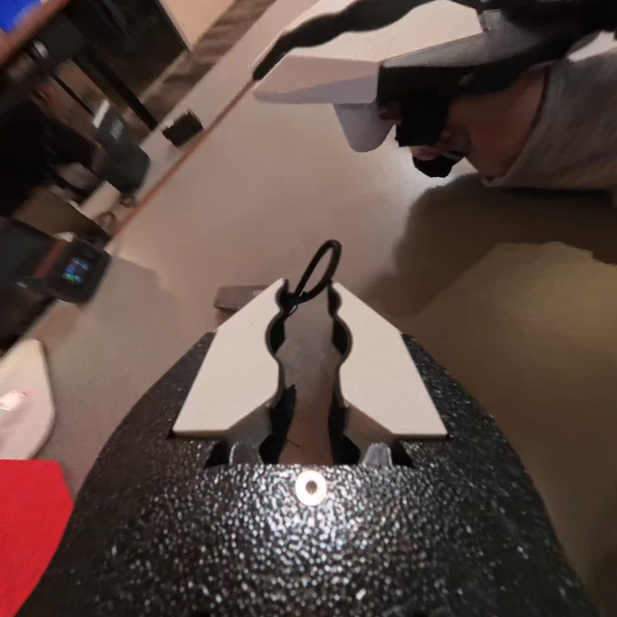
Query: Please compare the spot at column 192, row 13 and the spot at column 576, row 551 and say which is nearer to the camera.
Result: The spot at column 576, row 551.
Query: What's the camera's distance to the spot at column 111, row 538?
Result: 4.4cm.
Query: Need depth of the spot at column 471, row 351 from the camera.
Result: 15.9cm.
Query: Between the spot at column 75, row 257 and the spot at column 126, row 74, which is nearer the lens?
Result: The spot at column 75, row 257.
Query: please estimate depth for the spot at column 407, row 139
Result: 14.1cm.
